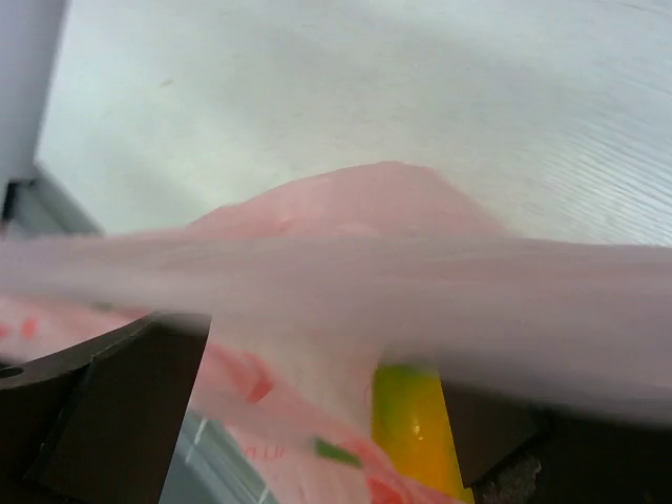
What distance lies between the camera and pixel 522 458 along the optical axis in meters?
0.078

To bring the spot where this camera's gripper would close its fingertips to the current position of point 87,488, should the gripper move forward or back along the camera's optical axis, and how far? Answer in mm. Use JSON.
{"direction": "back", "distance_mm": 69}

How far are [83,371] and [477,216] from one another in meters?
0.247

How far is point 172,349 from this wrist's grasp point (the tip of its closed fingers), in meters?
0.052

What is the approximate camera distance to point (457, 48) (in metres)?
0.276

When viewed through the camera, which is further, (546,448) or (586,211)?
(586,211)

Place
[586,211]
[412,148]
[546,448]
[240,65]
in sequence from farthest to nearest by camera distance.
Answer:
[240,65] → [412,148] → [586,211] → [546,448]

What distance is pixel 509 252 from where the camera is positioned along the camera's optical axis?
0.260 metres

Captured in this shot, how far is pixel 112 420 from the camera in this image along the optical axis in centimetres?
8.7

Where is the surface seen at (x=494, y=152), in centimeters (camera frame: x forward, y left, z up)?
(26.7, -10.3, 6.9)

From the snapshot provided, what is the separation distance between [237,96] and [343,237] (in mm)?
181

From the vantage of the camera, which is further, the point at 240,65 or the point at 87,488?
the point at 240,65

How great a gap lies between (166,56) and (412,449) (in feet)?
1.478

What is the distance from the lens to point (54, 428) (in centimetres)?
6.9

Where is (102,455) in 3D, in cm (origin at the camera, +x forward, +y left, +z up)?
(8.4, 4.8, -4.0)

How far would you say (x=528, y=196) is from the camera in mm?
257

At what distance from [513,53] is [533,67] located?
0.65 inches

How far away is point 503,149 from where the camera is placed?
0.865 feet

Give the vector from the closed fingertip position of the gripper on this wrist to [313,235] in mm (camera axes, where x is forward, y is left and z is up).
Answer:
(187, 12, 35)

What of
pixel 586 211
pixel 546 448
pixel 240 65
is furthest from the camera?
pixel 240 65

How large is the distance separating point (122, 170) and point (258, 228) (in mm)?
238

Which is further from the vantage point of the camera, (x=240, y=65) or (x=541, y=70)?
(x=240, y=65)

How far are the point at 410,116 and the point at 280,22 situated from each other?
0.155 metres

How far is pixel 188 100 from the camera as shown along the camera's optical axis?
0.422m

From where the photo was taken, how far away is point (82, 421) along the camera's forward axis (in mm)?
77

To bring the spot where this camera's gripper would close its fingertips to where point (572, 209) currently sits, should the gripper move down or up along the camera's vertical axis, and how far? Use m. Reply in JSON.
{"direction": "up", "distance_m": 0.046}

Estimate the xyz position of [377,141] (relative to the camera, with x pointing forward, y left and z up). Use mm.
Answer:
(311, -31, 89)
